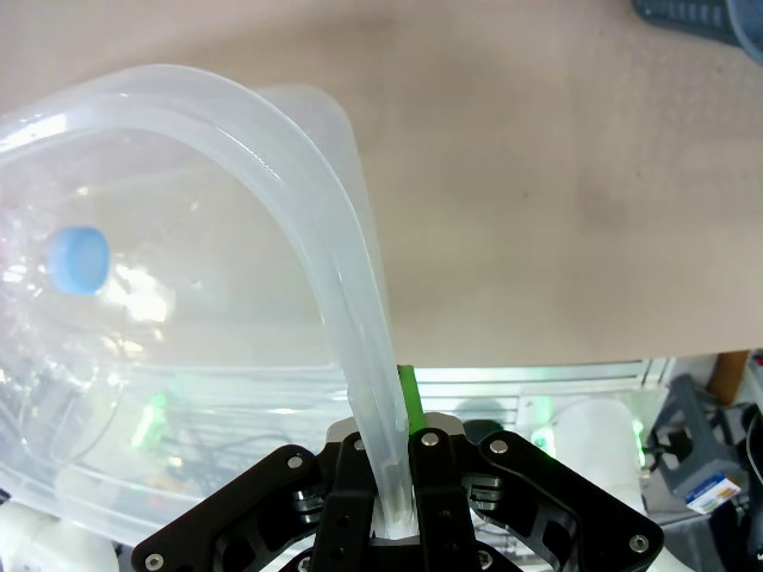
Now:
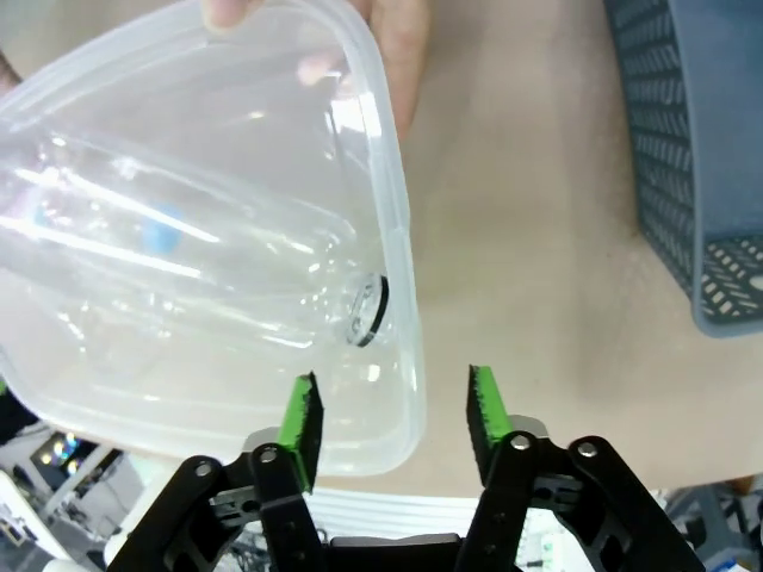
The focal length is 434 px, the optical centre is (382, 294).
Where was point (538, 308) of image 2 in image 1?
[523, 94]
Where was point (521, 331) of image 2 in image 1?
[505, 126]
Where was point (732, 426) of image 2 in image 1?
[752, 275]
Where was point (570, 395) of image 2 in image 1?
[569, 215]
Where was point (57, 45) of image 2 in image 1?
out of view
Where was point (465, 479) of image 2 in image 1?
[446, 340]
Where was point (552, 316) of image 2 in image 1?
[541, 106]
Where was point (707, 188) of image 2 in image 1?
out of view
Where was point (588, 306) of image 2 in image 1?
[583, 95]
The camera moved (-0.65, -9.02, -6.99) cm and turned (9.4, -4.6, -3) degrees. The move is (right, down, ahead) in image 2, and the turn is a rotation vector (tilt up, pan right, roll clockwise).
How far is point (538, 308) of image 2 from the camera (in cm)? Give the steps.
In image 1: (523, 94)
Lens distortion: too large to triangulate
Depth ≈ 32.2 cm
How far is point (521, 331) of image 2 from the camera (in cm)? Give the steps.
In image 1: (505, 126)
Lens distortion: too large to triangulate
Depth ≈ 33.4 cm
